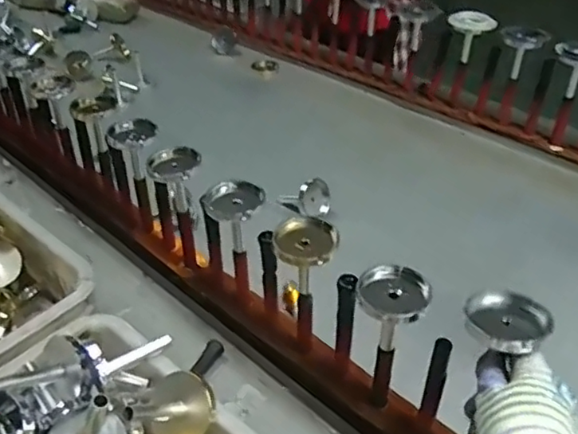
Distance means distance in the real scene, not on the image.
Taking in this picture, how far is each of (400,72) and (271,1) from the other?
0.408 metres

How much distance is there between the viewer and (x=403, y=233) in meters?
0.936

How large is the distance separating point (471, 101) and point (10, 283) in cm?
84.6

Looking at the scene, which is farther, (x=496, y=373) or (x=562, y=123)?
(x=562, y=123)

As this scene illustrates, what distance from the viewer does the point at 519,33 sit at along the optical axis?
0.996 m

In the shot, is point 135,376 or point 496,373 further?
point 135,376

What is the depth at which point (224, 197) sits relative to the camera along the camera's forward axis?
654 millimetres

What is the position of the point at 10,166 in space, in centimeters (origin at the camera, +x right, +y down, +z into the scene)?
(-53.1, -9.6, 111.0)

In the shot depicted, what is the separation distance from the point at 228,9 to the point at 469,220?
90.1 cm

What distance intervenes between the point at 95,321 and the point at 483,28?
2.682ft

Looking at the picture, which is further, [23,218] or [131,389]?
[23,218]

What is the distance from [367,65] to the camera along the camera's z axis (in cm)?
126.1

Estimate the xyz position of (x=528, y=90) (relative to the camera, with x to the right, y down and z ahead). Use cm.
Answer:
(41.6, -22.0, 103.7)

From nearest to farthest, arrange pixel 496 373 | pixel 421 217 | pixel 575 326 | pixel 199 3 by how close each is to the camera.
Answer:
pixel 496 373 → pixel 575 326 → pixel 421 217 → pixel 199 3

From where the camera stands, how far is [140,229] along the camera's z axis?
87.5 cm

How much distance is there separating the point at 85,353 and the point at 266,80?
93.8cm

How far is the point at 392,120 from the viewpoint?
116.0cm

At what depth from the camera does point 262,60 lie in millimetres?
1436

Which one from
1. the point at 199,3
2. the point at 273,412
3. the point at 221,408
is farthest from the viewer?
the point at 199,3

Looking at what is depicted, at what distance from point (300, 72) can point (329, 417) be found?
879 mm

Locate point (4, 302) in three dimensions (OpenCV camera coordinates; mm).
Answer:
(-352, 105, 720)

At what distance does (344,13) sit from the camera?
1.238 meters

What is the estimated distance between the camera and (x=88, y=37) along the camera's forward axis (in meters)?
1.631
